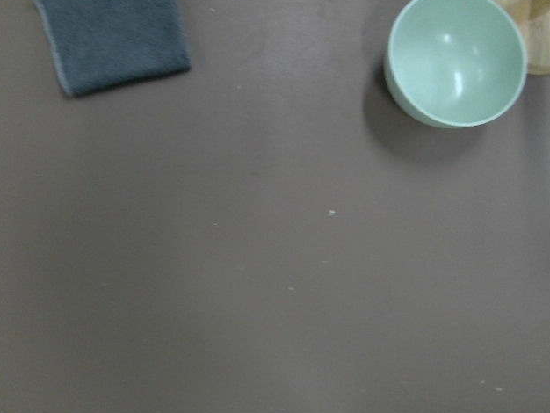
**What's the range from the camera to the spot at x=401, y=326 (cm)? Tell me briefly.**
Depth: 40.2 cm.

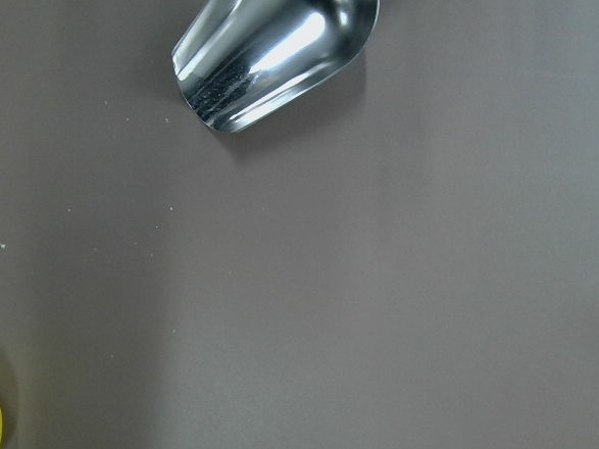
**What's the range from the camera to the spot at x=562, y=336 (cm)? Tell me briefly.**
Depth: 35.5 cm.

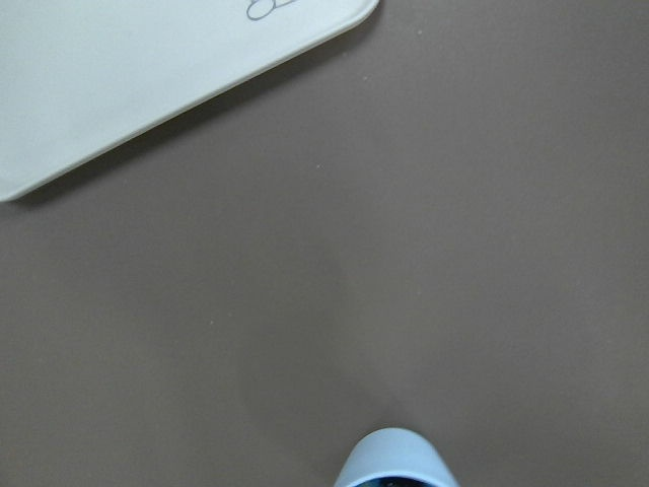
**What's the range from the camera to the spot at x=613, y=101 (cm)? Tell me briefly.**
Depth: 27.1 cm.

